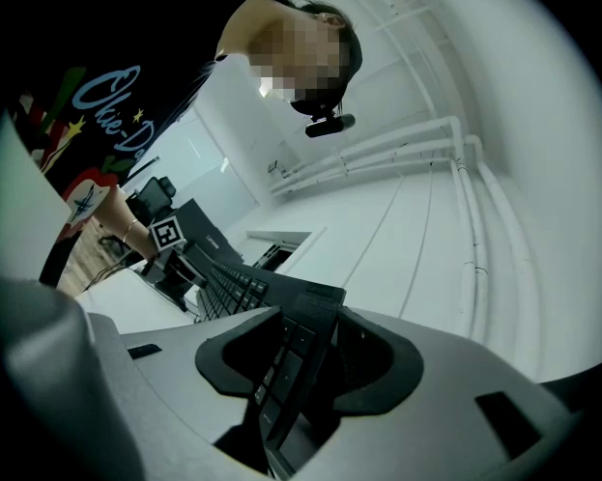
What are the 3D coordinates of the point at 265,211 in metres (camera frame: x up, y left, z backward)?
(0.676, 0.825, -3.277)

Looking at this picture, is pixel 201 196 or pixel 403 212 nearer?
pixel 403 212

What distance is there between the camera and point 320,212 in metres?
1.673

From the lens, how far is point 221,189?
272.5 cm

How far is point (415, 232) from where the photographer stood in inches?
26.84

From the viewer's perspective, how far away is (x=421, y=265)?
526 millimetres

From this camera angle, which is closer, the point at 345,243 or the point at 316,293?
the point at 316,293

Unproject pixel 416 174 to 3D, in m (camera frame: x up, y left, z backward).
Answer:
(0.674, -1.176, -1.157)

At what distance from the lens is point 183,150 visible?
2160 millimetres

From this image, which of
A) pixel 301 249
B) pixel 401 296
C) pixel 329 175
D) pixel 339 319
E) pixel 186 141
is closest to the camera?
pixel 339 319

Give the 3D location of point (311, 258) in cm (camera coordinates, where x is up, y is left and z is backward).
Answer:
(-12.9, -7.6, -104.0)

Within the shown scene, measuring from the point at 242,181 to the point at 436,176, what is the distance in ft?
10.712

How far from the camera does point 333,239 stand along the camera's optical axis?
3.549 feet

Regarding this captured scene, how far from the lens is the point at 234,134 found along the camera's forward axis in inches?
104.71

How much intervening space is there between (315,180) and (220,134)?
7.836 feet

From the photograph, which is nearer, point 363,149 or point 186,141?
point 363,149

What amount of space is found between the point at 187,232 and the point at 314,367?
86.1 centimetres

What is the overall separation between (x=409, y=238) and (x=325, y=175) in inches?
64.14

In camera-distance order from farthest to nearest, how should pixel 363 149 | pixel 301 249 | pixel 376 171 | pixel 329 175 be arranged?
1. pixel 329 175
2. pixel 376 171
3. pixel 363 149
4. pixel 301 249

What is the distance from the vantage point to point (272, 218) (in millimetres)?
2686

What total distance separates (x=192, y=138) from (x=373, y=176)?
342.6cm

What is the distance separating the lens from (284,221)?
2132 mm

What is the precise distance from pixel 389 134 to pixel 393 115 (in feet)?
2.728
